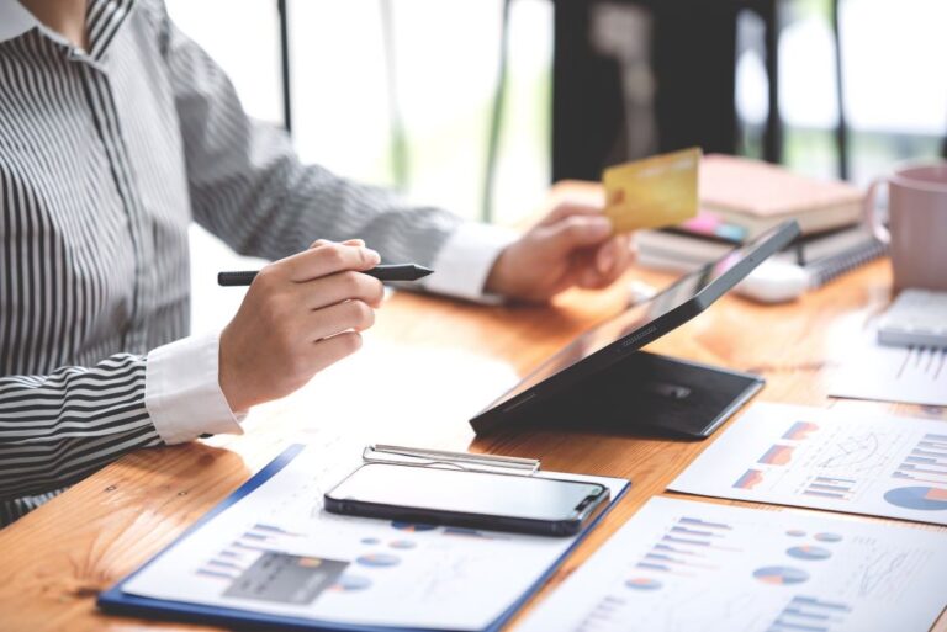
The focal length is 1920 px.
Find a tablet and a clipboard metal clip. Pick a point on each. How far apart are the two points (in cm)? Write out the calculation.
Tablet: at (633, 329), depth ~ 111.5 cm
Clipboard metal clip: at (449, 460), depth ~ 107.2 cm
Difference in the image plane ~ 12.9 cm
Depth difference = 111.5 - 107.2 = 4.3 cm
Straight-line distance = sqrt(difference in the image plane**2 + depth difference**2) = sqrt(12.9**2 + 4.3**2) = 13.6 cm
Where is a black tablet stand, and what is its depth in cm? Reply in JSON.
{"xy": [649, 398], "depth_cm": 118.9}
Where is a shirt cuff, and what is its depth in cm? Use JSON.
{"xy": [188, 391], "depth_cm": 113.3}
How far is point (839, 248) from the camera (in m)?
1.526
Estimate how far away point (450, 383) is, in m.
1.251
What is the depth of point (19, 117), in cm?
127.8
